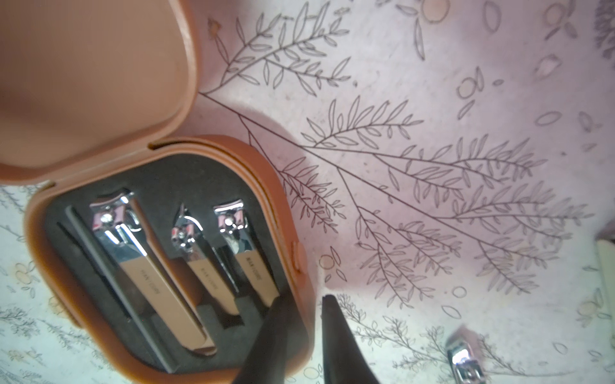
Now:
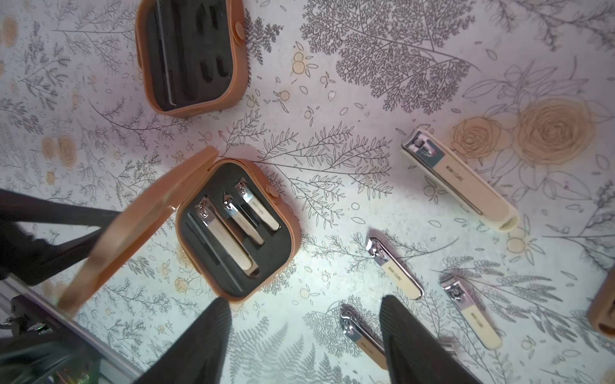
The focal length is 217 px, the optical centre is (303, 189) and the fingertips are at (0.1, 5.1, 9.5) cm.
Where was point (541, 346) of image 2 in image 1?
out of view
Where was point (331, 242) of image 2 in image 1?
[389, 326]
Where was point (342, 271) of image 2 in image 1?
[387, 364]
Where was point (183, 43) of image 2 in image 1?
out of view
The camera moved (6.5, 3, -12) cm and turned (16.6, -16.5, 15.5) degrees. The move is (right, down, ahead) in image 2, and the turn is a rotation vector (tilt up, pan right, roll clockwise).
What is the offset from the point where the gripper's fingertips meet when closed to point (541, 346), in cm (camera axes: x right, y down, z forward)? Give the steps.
Match in image 1: out of view, so can't triangulate
Depth ≈ 15.1 cm
Right of the camera ≈ 16.7 cm
Down from the camera ≈ 10.3 cm
Offset = (right, down, depth) - fingertips = (16.7, 10.3, 15.1) - (0.1, 5.1, 9.5) = (16.6, 5.2, 5.6) cm
Would the fingertips close on that exact spot? no
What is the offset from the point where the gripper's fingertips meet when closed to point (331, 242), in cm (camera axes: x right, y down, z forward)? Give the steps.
Match in image 1: (389, 326)
Lens distortion: small
With the camera's turn undone = (389, 326) rotated by (-16.6, 16.5, -15.5) degrees = (588, 434)
Disparity in x = 588 - 331 = 257 px
Pixels from centre = 588 - 303 = 285 px
Depth = (focal length · move right - pixels from centre · move ahead) / disparity = (217 · 6.5 - 285 · (-12)) / 257 = (1410.5 - (-3420)) / 257 = 4830.5 / 257 = 18.8 cm
Right of the camera ≈ 2.4 cm
Down from the camera ≈ 4.3 cm
Offset = (right, down, depth) - fingertips = (2.4, 4.3, 18.8) - (0.1, 5.1, 9.5) = (2.3, -0.8, 9.3) cm
Would the fingertips close on that exact spot? no
